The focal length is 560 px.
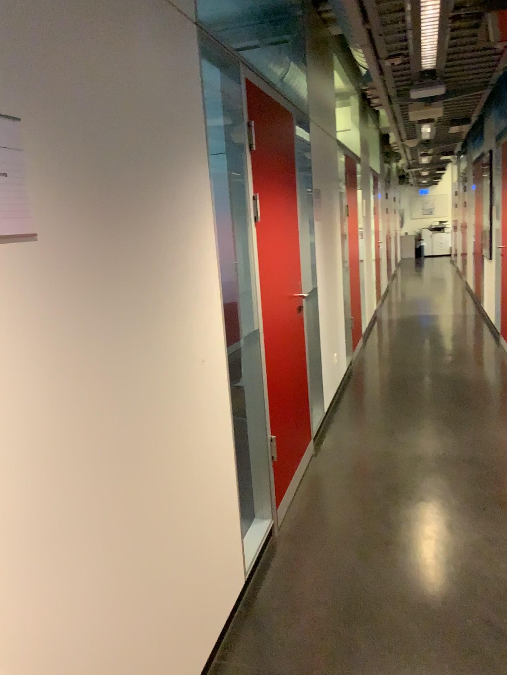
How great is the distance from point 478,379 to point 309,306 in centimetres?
214

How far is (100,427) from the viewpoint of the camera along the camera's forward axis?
130cm

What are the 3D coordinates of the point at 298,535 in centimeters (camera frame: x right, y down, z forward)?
(22, 99, 270)

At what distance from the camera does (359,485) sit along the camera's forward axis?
316 centimetres

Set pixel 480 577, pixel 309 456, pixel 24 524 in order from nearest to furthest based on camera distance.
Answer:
pixel 24 524 → pixel 480 577 → pixel 309 456

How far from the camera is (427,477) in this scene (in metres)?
3.18

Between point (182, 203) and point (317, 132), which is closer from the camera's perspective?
point (182, 203)

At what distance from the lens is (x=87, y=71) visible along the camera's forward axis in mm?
1265

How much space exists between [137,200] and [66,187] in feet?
1.02

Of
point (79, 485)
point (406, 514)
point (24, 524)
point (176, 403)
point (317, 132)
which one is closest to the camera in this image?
point (24, 524)

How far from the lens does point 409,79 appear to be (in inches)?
140

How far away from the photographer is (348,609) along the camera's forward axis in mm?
2152

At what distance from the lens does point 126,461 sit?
141 centimetres

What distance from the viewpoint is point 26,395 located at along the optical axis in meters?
1.05

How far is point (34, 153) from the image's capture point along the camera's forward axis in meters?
1.07

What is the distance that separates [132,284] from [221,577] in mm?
1219

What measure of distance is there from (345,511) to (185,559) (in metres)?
1.36

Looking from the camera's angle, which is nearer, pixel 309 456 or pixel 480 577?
pixel 480 577

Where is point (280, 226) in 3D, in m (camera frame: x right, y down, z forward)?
(0.15, -0.55, 3.00)

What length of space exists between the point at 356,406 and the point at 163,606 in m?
3.13

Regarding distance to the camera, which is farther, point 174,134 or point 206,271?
point 206,271

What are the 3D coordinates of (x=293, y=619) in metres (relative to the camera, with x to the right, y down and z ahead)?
(0.15, 1.10, 2.12)

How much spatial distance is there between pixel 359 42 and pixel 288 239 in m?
1.06
